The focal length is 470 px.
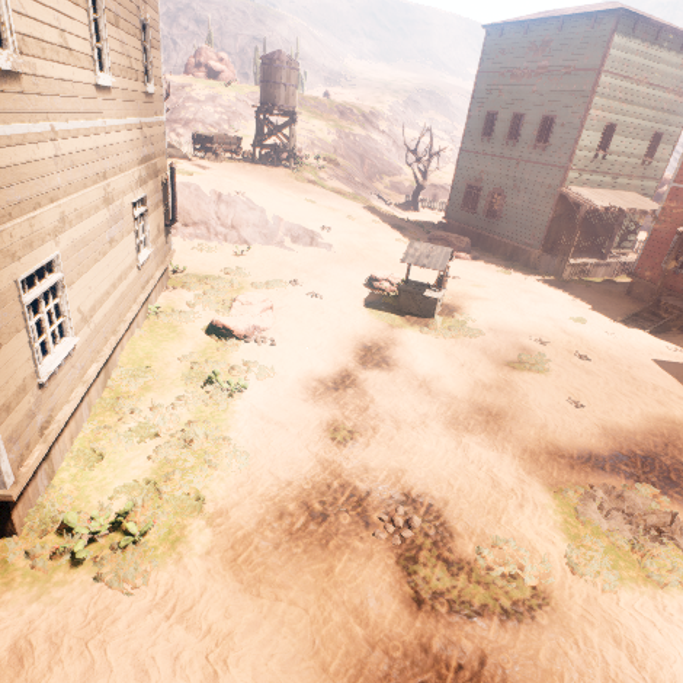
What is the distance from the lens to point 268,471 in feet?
26.9

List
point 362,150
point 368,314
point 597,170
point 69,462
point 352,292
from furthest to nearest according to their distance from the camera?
point 362,150 → point 597,170 → point 352,292 → point 368,314 → point 69,462

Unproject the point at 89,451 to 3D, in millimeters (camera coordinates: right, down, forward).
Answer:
(-4426, 1946, 7971)

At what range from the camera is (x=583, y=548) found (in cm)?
729

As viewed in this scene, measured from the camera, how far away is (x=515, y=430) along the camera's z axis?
1037cm

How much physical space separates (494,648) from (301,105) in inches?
2129

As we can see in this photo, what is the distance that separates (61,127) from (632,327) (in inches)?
753

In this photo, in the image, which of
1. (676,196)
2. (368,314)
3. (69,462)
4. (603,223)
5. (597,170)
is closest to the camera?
(69,462)

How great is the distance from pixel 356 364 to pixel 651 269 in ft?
55.0

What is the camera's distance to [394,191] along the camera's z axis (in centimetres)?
4684

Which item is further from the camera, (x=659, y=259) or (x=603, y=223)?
(x=603, y=223)

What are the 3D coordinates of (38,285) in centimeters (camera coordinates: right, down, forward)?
(-436, -77, 677)

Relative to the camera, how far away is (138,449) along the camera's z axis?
8.27m

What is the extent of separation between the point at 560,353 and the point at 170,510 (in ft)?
41.2

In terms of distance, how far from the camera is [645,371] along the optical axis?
1447 centimetres

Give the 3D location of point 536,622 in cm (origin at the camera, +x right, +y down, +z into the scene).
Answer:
(269, 388, 606)

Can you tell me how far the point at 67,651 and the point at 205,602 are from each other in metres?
1.57

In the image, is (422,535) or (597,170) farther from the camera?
(597,170)

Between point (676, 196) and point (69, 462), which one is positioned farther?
point (676, 196)

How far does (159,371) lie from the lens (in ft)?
35.7

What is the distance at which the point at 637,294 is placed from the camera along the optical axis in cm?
2233

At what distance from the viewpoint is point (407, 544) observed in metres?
7.04

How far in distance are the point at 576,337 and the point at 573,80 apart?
1411 centimetres
